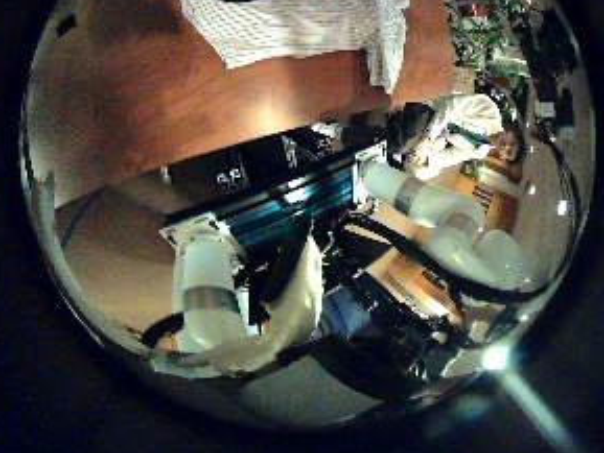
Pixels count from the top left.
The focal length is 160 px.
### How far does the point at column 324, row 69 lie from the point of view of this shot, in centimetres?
around 14.8 centimetres

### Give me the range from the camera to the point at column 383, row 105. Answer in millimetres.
around 232 millimetres

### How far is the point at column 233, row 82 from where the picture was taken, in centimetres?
around 12.4 centimetres

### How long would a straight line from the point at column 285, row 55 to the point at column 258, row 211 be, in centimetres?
around 29.5 centimetres

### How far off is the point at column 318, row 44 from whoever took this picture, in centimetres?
around 11.0 centimetres

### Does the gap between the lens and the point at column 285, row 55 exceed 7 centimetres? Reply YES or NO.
YES

